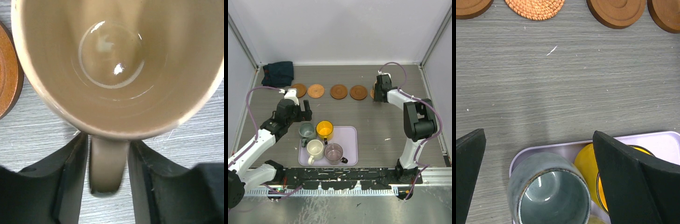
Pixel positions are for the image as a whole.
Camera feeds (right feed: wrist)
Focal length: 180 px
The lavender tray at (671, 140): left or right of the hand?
Right

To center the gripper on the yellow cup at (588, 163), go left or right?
Right

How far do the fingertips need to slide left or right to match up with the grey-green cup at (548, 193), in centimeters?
Right: 1.2 centimeters

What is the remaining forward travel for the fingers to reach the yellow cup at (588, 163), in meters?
About 0.016 meters

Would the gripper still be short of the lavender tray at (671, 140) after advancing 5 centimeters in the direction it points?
Yes

